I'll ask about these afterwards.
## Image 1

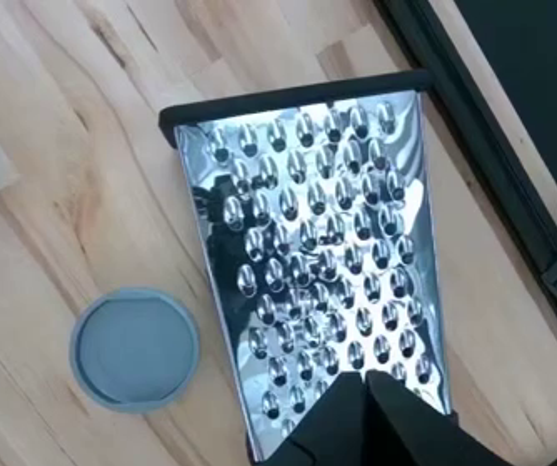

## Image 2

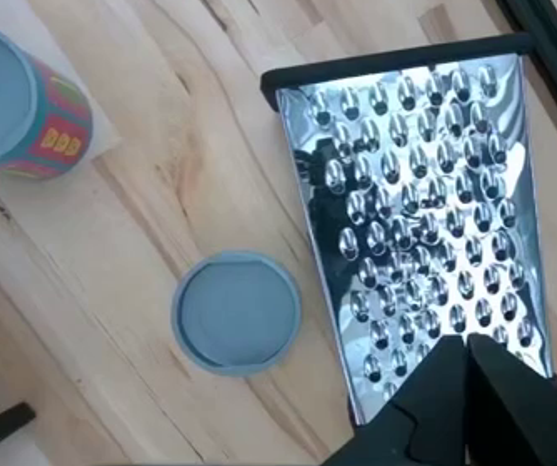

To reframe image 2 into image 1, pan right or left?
right
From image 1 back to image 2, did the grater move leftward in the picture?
no
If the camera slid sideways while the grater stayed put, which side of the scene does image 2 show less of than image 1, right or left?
right
